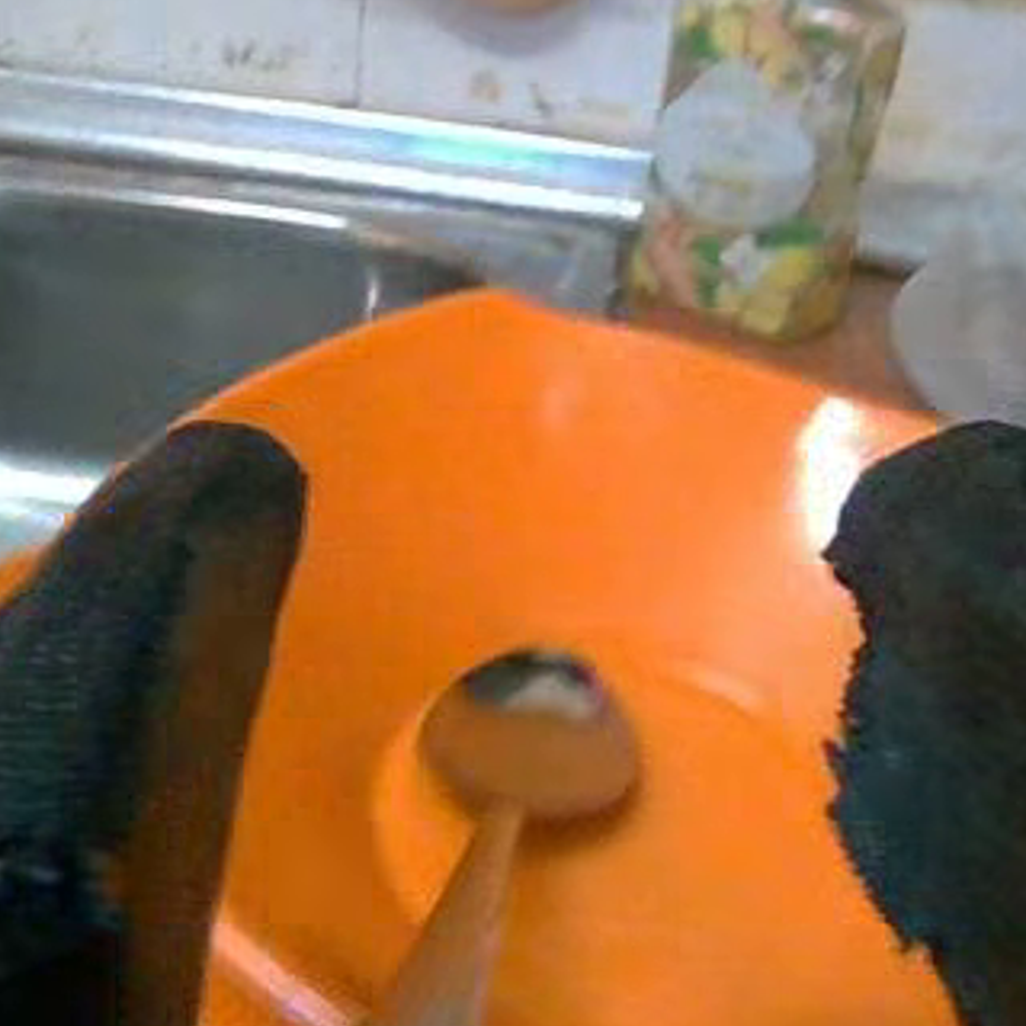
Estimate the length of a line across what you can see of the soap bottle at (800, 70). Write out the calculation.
Real span ≈ 7.7 cm
Edge pixels: (672, 47), (890, 87)
Span in pixels = √((890 − 672)² + (87 − 47)²) = 222 px
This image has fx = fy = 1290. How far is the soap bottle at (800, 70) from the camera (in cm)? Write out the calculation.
Distance from the camera = focal length × real span ÷ span in pixels = 1290 × 7.7 ÷ 222 = 44.7 cm
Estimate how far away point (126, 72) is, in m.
0.621
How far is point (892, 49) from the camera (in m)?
0.443
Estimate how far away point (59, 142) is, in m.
0.595
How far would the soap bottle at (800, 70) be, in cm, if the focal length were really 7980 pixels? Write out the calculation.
Distance from the camera = focal length × real span ÷ span in pixels = 7980 × 7.7 ÷ 222 = 276.8 cm
